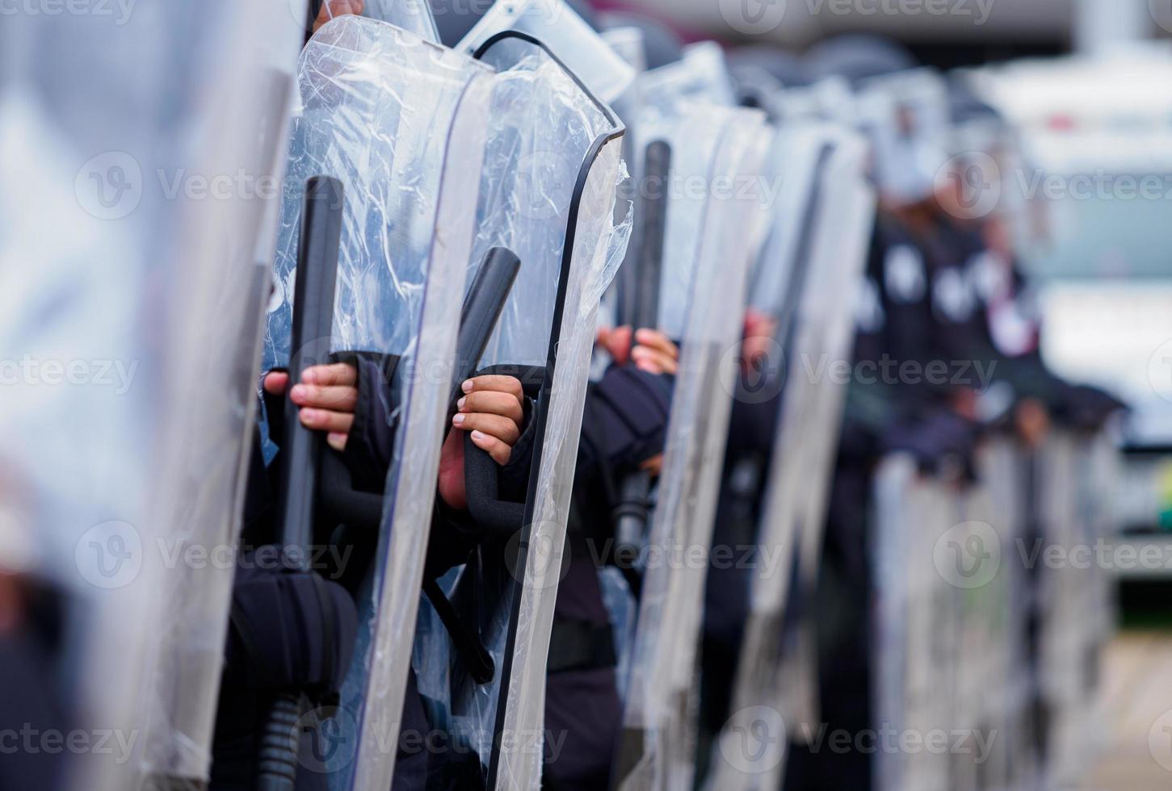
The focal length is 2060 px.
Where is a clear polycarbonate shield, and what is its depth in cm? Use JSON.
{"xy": [1073, 591], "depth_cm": 445.4}
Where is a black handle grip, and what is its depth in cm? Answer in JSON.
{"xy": [638, 320], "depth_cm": 236.4}
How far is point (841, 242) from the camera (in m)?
2.903
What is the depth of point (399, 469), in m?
1.795
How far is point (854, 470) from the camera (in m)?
3.542
